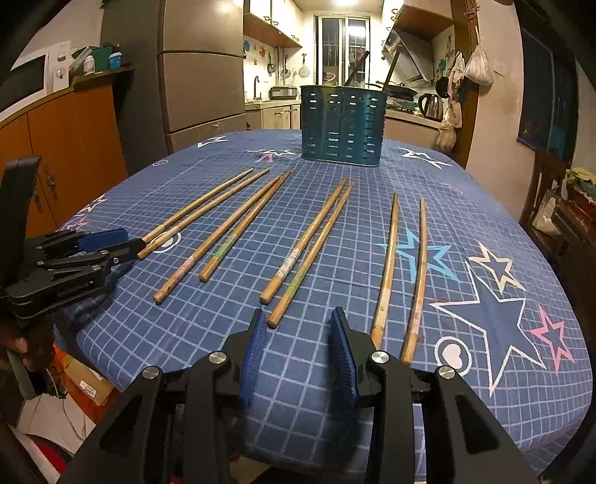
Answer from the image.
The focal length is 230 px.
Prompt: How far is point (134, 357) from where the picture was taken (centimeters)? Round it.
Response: Approximately 10 centimeters

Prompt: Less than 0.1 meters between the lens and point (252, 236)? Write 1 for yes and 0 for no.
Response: 0

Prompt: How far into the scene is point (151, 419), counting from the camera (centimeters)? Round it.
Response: Approximately 4 centimeters

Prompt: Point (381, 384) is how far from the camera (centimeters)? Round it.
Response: Approximately 6 centimeters

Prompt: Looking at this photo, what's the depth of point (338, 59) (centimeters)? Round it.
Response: Approximately 237 centimeters

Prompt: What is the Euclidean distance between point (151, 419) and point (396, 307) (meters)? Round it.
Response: Approximately 0.14 meters

